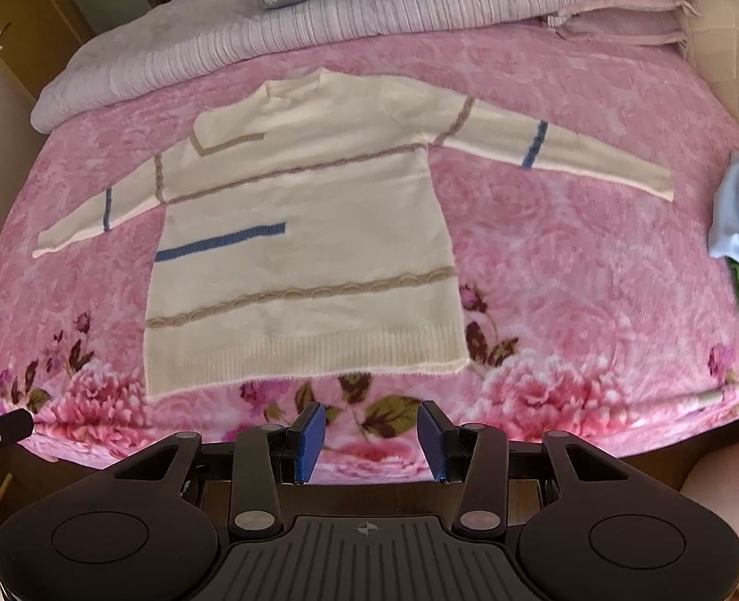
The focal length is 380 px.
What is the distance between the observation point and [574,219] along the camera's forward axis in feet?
1.620

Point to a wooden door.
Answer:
(2, 33)

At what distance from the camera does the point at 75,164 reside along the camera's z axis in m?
0.767

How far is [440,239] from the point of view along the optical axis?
495mm

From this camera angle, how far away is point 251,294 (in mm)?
499

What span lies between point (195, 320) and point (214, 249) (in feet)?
0.371

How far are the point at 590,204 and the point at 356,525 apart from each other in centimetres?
59.0

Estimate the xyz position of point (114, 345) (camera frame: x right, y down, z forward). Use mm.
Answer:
(-406, 67, 512)

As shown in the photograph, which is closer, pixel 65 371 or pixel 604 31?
pixel 65 371

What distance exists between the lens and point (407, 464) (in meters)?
0.410

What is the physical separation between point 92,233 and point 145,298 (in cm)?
27.0

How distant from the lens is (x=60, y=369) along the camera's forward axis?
503 millimetres

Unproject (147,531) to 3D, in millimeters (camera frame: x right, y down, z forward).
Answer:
(-37, 38, 47)

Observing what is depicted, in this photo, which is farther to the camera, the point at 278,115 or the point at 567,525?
the point at 278,115

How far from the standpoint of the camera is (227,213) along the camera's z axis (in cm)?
57.1

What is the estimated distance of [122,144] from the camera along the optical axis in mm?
753

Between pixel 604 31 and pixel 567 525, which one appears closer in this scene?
pixel 567 525

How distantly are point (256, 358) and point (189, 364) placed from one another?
0.104m
